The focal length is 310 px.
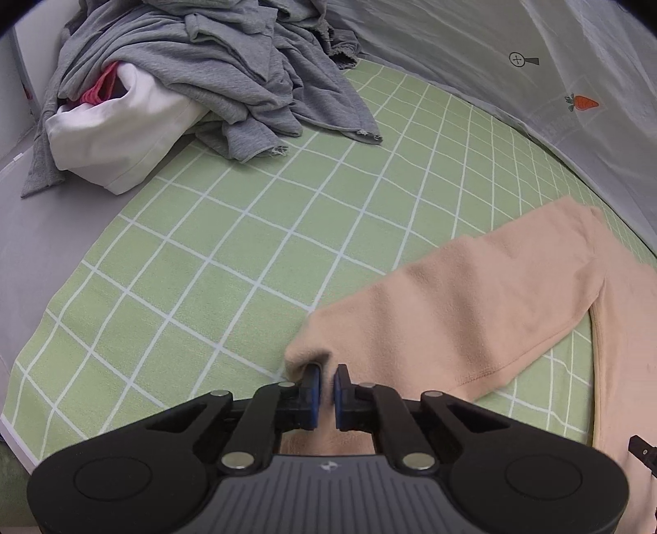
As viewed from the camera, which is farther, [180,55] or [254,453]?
[180,55]

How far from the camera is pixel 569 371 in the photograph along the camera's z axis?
20.1cm

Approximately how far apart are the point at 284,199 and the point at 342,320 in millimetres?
107

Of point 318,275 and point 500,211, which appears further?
point 500,211

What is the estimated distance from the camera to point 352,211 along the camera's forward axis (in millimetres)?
228

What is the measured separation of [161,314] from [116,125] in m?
0.134

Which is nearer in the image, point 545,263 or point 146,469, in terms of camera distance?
point 146,469

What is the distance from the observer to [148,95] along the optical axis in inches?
5.91

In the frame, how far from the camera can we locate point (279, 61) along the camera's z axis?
0.238m

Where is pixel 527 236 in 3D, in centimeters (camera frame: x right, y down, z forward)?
(19.5, -6.1, 25.0)

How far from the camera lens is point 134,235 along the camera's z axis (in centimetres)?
18.9

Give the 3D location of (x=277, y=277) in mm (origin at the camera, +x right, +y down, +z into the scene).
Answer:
(-32, -14, 193)

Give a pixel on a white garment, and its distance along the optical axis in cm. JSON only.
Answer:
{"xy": [119, 136], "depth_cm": 15.6}

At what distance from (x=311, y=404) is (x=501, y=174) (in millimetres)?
349

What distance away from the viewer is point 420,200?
0.249 m

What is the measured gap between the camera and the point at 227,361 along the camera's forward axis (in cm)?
16.5

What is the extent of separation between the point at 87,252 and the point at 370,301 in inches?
8.31

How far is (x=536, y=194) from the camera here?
1.001 feet
